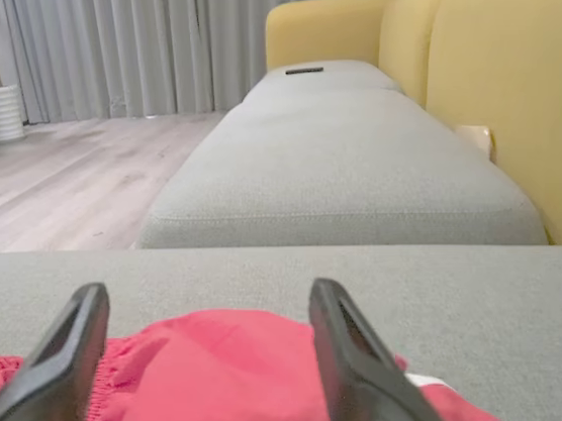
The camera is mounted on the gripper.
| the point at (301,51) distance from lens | 293cm |
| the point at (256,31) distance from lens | 376cm |
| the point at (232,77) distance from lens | 387cm |
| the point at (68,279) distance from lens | 42cm |
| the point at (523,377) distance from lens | 29cm |
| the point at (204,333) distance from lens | 24cm |
